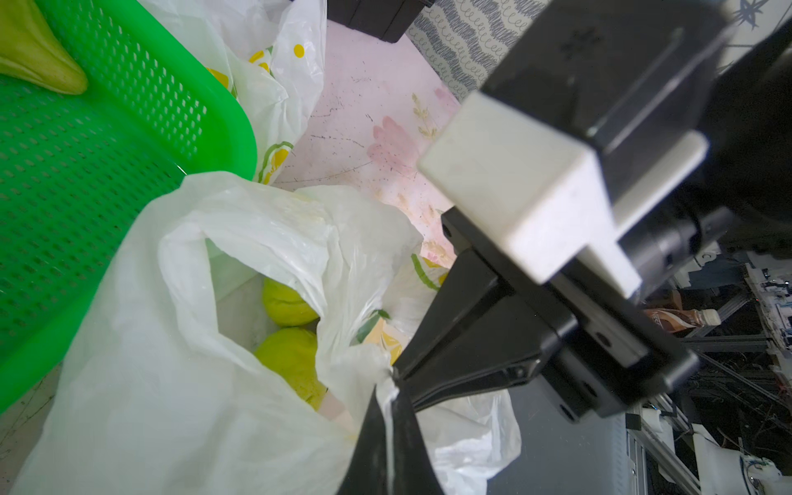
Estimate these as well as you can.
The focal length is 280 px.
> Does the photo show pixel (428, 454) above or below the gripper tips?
below
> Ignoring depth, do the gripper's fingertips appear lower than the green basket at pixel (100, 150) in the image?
yes
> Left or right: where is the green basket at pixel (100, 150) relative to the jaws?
left
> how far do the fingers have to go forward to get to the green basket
0.189 m
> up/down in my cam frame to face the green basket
up
